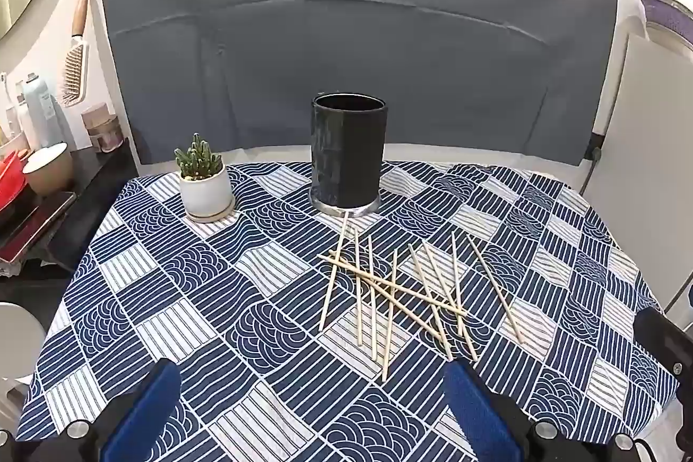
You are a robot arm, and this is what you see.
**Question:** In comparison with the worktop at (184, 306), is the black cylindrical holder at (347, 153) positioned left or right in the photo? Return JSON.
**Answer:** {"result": "right"}

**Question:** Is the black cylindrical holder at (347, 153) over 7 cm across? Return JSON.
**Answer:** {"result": true}

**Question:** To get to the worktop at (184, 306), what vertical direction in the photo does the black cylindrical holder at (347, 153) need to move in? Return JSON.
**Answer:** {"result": "down"}

